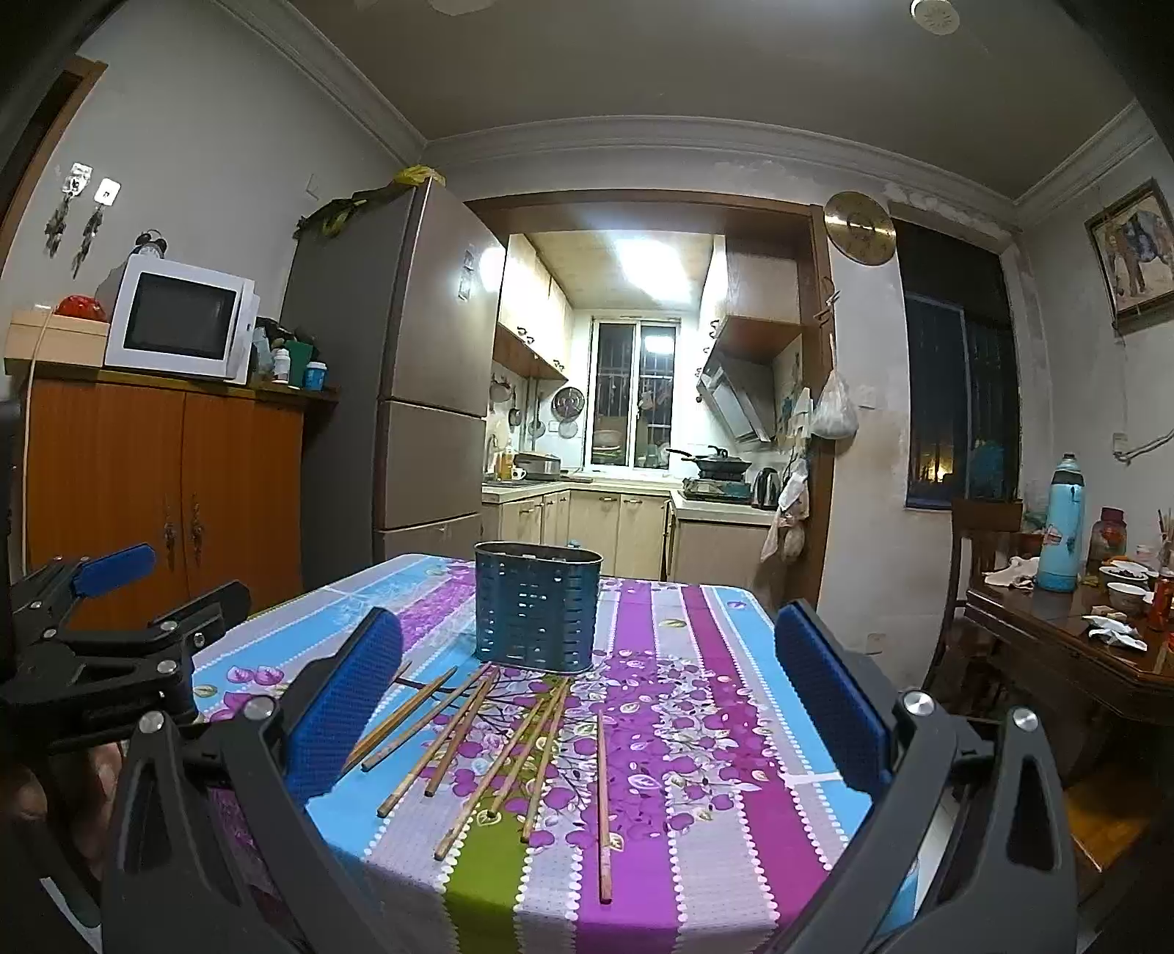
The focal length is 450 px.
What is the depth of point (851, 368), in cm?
150.5
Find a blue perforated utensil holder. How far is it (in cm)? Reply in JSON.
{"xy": [536, 594], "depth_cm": 49.9}
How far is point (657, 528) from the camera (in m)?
3.379
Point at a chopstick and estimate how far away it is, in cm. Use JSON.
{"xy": [373, 759], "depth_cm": 28.8}
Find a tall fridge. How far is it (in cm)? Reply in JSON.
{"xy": [397, 299], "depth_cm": 108.8}
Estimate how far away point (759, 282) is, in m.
1.816
